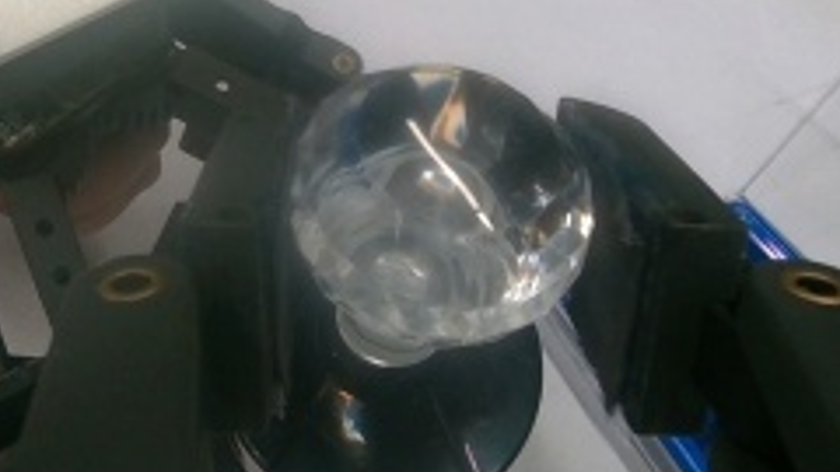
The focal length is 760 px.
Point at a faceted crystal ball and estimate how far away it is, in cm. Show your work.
Pixel: (442, 215)
Edges: (300, 243), (580, 166)
Span in pixels = √((580 - 300)² + (243 - 166)²) = 290 px
True span ≈ 3.2 cm
Depth = focal length · true span / span in pixels = 760 · 3.2 / 290 = 8.4 cm
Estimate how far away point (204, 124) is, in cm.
18.8
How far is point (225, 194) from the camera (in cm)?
8.0
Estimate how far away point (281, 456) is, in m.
0.096
